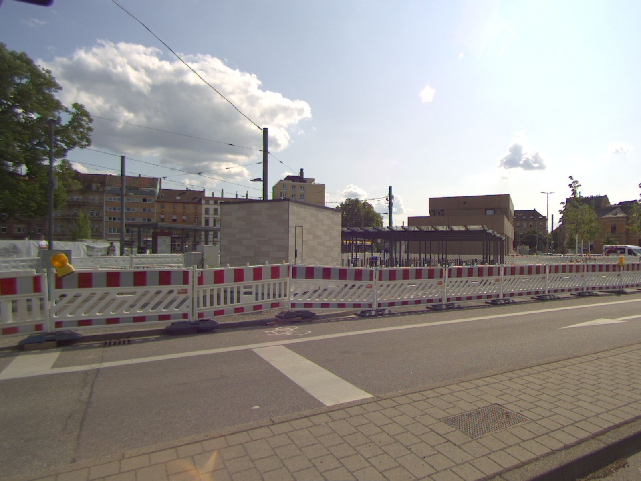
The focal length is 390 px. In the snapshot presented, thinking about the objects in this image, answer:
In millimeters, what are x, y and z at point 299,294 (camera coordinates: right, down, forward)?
(-663, 1642, 12695)

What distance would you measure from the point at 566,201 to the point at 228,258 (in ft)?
70.6

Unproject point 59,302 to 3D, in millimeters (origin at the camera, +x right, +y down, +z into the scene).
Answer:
(-6824, 1567, 10743)

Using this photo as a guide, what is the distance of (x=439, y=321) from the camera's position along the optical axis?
7852 mm

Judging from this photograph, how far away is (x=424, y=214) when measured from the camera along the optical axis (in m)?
38.6

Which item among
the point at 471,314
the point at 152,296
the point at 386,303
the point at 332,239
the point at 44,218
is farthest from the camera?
the point at 332,239

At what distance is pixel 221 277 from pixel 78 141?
4805 centimetres

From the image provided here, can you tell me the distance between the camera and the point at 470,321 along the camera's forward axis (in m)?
7.89

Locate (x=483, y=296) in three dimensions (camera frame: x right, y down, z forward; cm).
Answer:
(457, 149, 1080)

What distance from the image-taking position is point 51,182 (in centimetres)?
1105

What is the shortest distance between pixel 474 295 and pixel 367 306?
3.46 meters

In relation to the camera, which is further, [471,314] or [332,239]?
[332,239]

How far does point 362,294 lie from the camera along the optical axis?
13425mm

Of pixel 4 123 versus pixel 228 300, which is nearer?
pixel 228 300

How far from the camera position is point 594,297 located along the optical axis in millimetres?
11469

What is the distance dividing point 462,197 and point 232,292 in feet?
126

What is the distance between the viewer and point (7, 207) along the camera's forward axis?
41.3m

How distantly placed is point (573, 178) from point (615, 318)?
19003 mm

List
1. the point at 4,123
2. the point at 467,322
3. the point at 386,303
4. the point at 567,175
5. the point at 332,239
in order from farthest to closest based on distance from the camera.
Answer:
the point at 4,123 → the point at 567,175 → the point at 332,239 → the point at 386,303 → the point at 467,322

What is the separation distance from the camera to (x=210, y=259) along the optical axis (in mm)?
15357

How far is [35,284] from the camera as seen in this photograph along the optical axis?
6.38m

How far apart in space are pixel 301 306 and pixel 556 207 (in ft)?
73.1

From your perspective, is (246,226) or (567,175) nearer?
(246,226)
